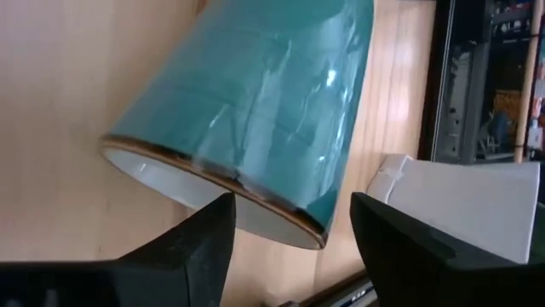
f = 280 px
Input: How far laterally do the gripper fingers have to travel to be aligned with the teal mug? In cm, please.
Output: 2.1 cm to the left
